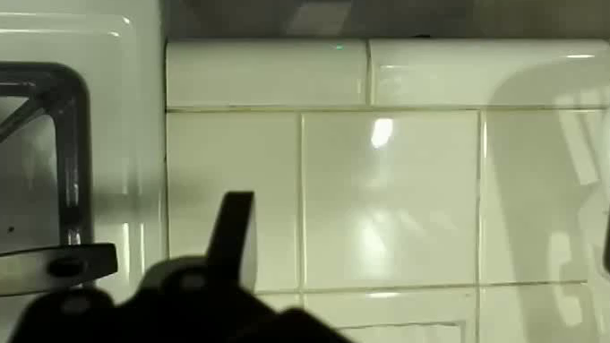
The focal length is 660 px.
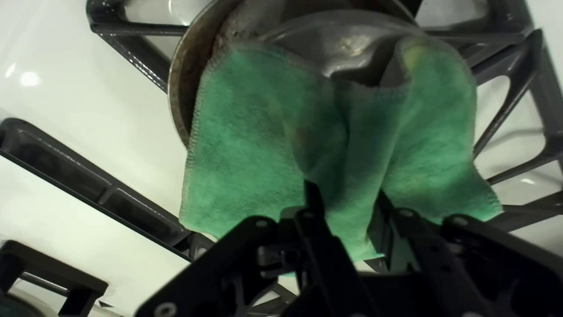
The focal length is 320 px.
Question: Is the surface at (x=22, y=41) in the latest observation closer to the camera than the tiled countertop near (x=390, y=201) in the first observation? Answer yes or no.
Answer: Yes.

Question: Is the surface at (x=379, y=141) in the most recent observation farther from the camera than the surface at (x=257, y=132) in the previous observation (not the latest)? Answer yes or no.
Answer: No.

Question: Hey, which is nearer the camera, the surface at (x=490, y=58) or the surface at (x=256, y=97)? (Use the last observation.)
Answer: The surface at (x=256, y=97).

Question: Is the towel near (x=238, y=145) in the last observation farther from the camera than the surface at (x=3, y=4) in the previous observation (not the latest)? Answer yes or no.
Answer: No.

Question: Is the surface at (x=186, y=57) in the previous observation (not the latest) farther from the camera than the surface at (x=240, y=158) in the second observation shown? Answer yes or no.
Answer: Yes.

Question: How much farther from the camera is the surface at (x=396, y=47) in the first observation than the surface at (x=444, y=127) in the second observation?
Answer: 25.9 cm.

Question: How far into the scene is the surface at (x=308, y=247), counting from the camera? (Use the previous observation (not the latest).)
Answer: 41.2 cm.

